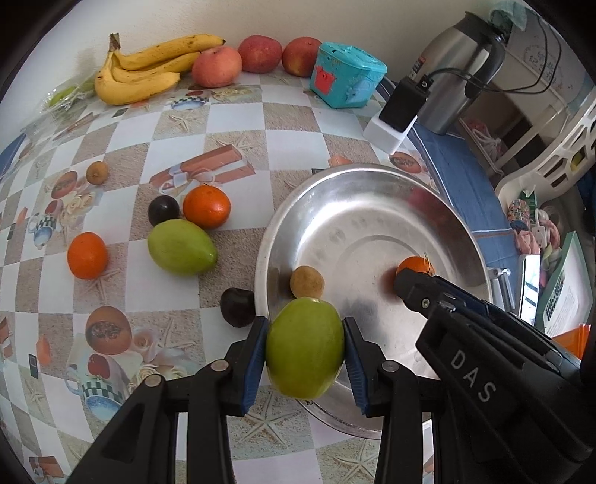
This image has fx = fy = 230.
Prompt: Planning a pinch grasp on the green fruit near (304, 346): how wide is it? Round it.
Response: 0.04 meters

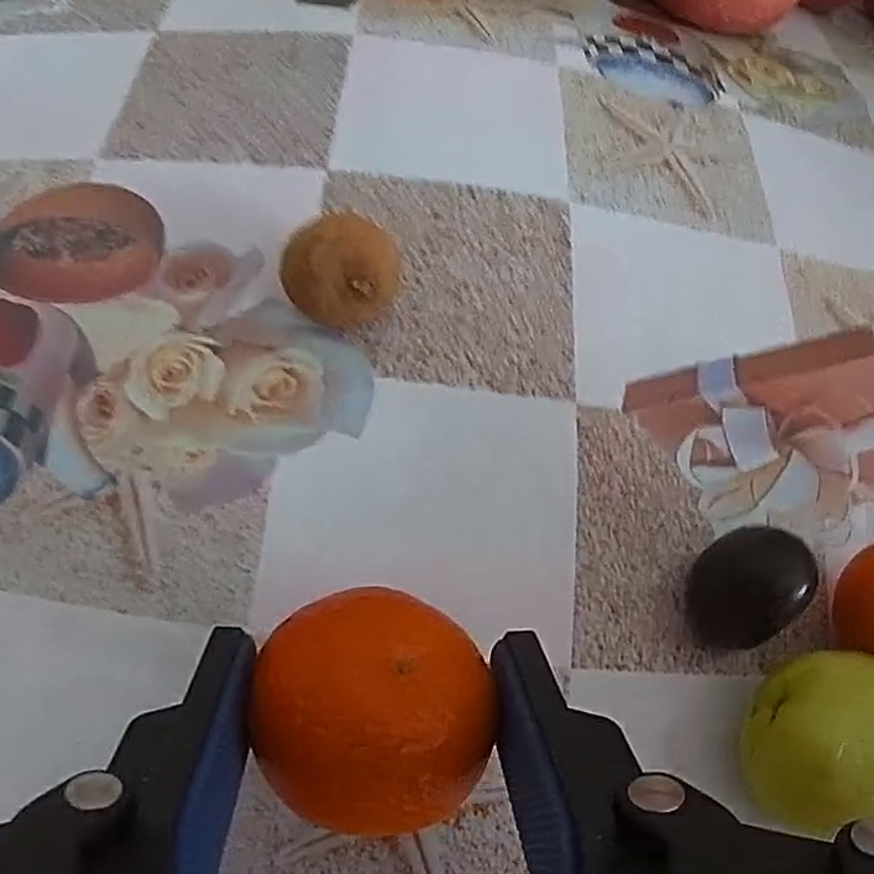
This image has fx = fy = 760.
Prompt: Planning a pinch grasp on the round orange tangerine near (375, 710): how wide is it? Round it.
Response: 0.04 meters

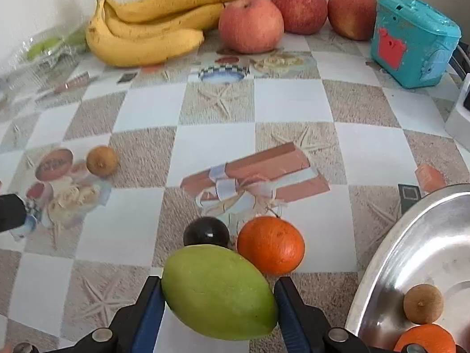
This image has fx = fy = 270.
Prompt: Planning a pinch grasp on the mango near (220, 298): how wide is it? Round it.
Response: 0.04 meters

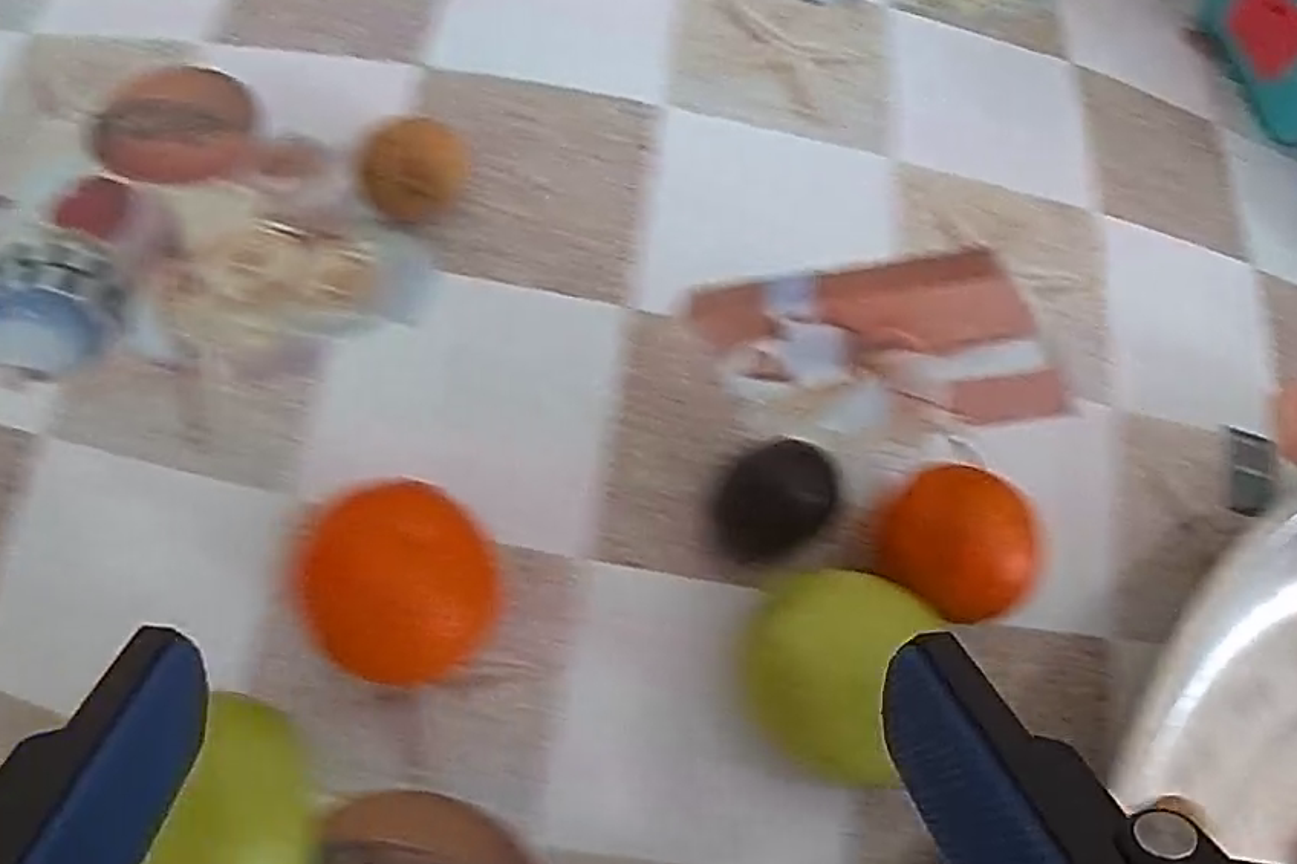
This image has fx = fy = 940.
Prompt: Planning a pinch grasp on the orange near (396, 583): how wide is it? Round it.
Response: 0.04 meters

